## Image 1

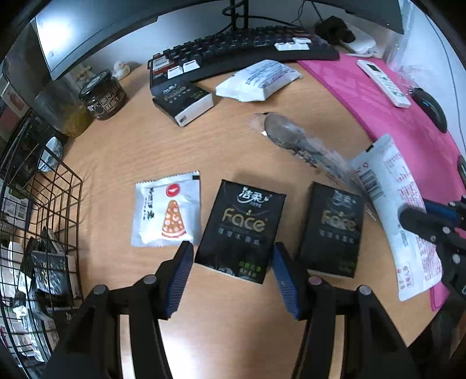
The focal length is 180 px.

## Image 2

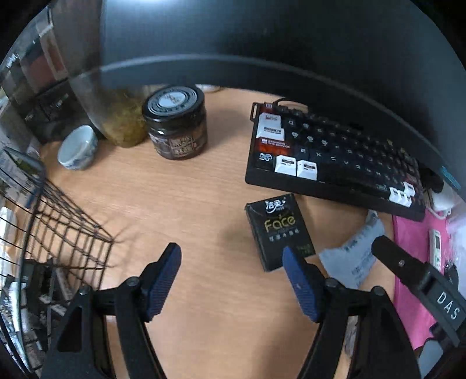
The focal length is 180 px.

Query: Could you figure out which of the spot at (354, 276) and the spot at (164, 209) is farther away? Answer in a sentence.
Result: Seen from the camera, of the spot at (354, 276) and the spot at (164, 209) the further one is the spot at (164, 209).
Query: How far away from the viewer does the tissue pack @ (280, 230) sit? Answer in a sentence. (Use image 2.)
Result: The tissue pack @ (280, 230) lies at roughly 0.149 meters from the camera.
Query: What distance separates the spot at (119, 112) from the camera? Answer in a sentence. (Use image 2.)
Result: The camera is separated from the spot at (119, 112) by 0.156 meters.
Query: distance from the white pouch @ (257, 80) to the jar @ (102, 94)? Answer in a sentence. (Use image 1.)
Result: The Euclidean distance from the white pouch @ (257, 80) to the jar @ (102, 94) measures 0.217 meters.
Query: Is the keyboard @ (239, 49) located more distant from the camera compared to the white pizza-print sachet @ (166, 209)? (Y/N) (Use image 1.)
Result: Y
